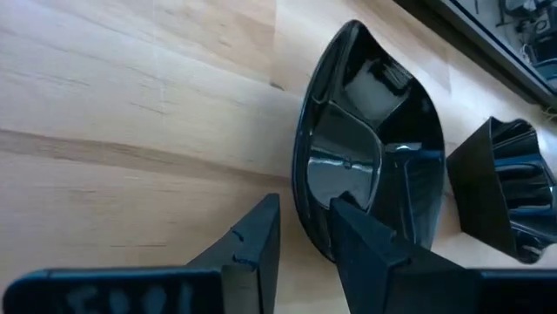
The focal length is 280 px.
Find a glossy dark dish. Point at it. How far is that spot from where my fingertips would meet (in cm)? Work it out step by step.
Where the fingertips would meet: pixel (307, 209), depth: about 11.0 cm
Glossy dark dish: pixel (488, 184), depth: about 16.5 cm
Forward = object depth - fingertip depth = 16.5 - 11.0 = 5.5 cm
Right of the fingertips: about 11.3 cm
Down from the fingertips: about -0.4 cm
Distance = sqrt(forward^2 + right^2 + down^2) = sqrt(5.5^2 + 11.3^2 + (-0.4)^2) = 12.6 cm
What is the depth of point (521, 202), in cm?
20.7
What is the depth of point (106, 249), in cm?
8.0
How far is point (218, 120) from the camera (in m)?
0.11
